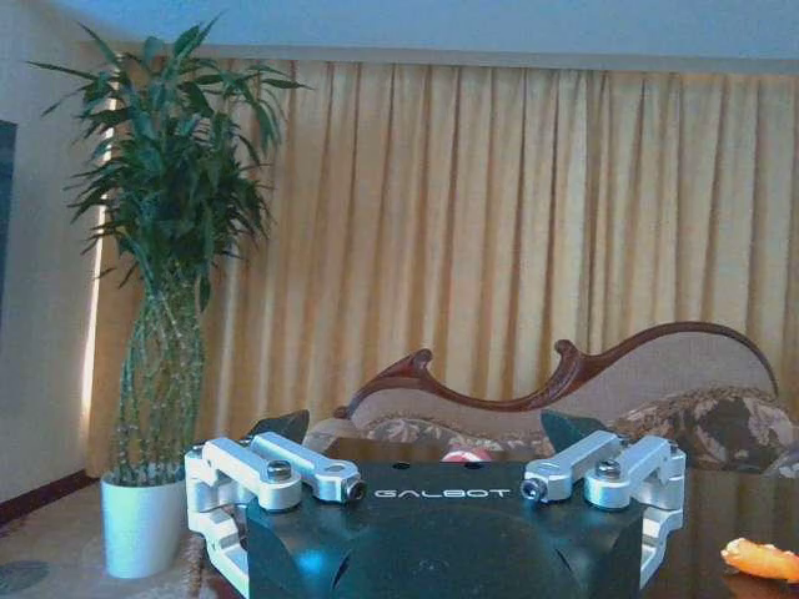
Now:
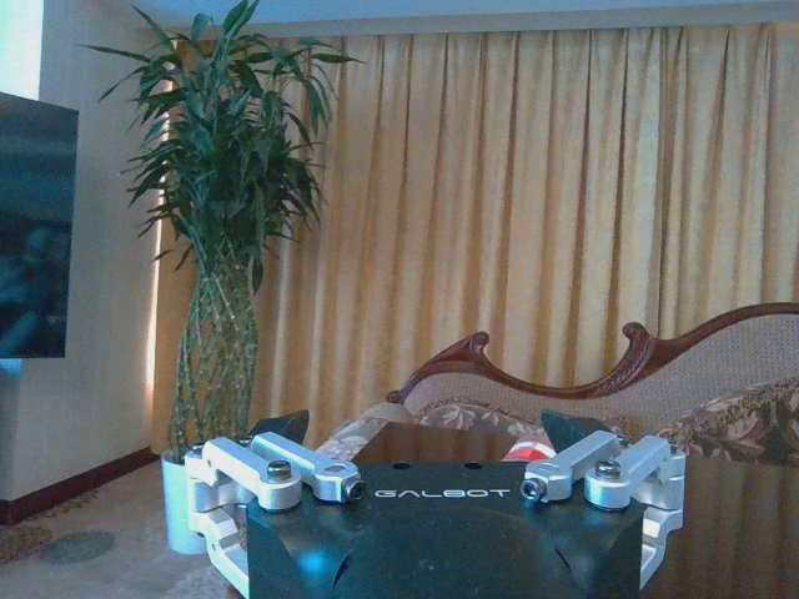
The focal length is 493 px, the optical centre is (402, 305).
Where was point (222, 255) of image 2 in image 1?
[169, 273]
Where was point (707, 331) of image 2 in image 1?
[629, 347]
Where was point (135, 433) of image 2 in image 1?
[69, 455]
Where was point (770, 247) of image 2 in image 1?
[683, 271]
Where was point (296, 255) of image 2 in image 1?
[244, 273]
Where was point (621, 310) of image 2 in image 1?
[553, 327]
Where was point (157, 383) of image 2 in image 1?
[95, 403]
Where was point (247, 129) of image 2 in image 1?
[197, 149]
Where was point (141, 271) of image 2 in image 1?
[81, 288]
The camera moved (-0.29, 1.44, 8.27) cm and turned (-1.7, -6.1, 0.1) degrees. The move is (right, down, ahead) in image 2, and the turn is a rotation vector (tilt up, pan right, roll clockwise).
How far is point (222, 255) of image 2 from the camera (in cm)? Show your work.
Same point in image 1: (169, 273)
Lens distortion: small
Corrected for the turn = (169, 273) rotated by (1.7, 6.1, -0.1) degrees = (230, 260)
Parallax in x = 230 − 222 = 8 px, too small to triangulate
Estimated depth ≈ 190.1 cm
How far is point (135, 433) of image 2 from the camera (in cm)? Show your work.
Same point in image 1: (69, 455)
Lens distortion: small
Corrected for the turn = (69, 455) rotated by (1.7, 6.1, -0.1) degrees = (143, 431)
Parallax in x = 143 − 135 = 8 px, too small to triangulate
Estimated depth ≈ 261.7 cm
